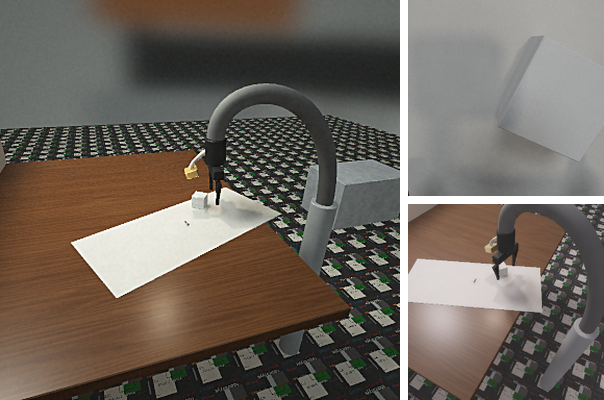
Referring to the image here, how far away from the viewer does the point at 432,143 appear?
0.14m

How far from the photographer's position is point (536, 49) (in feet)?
0.26

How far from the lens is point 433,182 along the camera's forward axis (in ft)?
0.48

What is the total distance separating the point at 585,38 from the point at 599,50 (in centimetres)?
1.2

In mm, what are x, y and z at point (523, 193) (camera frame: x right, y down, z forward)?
(14, 75, 150)

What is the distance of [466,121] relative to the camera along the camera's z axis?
0.13 meters

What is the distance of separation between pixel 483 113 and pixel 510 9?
6.7cm

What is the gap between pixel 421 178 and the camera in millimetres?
146

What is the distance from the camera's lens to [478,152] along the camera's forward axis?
14.0 cm

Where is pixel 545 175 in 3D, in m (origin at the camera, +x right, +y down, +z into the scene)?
(0.030, 0.058, 0.145)

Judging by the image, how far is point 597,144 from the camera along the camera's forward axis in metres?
0.14

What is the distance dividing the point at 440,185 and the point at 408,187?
0.03 m

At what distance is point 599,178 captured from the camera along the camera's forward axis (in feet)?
0.48

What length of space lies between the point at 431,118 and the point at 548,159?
0.09m

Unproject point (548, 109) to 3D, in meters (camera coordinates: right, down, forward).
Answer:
(0.019, 0.005, 0.083)

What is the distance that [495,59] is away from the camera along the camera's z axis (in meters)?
0.12
